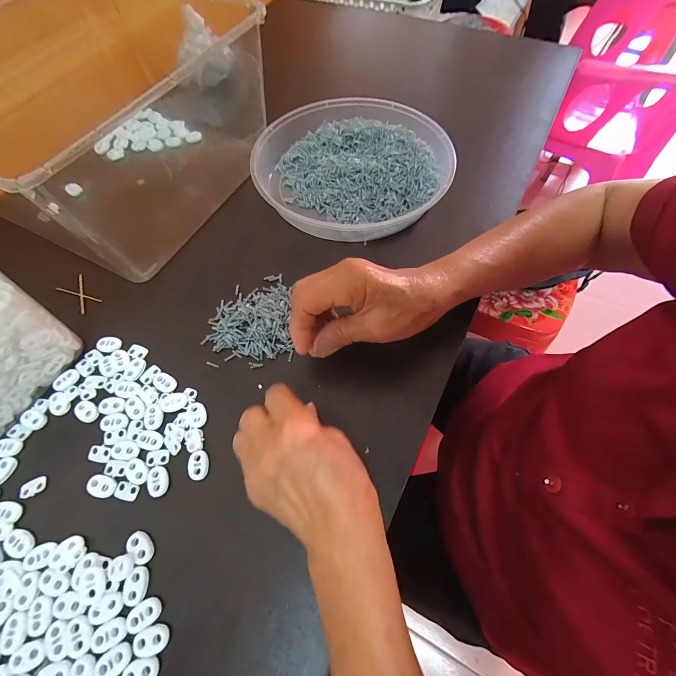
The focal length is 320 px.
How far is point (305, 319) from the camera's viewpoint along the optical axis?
23.3 centimetres

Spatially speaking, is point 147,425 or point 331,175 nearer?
point 147,425

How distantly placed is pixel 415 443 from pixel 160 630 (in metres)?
0.222

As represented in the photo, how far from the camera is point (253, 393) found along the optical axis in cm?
29.0

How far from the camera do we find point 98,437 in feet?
0.902

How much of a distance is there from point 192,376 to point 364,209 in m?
0.264

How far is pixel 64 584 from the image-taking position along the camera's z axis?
8.97 inches

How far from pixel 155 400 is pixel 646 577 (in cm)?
35.1

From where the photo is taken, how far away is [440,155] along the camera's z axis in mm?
393

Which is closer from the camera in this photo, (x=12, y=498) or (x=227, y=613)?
(x=227, y=613)

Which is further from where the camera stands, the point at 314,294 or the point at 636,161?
the point at 636,161

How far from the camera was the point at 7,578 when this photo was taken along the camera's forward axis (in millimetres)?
230

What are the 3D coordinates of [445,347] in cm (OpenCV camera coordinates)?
(10.2, 0.9, 30.6)

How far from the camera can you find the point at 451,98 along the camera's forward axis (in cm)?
58.0

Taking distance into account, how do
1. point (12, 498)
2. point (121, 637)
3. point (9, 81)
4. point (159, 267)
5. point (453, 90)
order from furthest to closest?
1. point (453, 90)
2. point (9, 81)
3. point (159, 267)
4. point (12, 498)
5. point (121, 637)

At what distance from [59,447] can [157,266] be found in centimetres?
19.9

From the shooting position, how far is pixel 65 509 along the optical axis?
0.252 m

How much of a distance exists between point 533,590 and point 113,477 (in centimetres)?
33.1

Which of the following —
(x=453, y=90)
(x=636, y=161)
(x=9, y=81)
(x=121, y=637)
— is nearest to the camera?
(x=121, y=637)

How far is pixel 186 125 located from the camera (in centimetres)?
47.4

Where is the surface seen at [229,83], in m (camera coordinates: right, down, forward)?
(-0.179, -0.420, 0.529)

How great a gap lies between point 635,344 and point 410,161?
305 mm

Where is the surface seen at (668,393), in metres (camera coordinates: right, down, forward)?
(0.194, 0.032, 0.188)
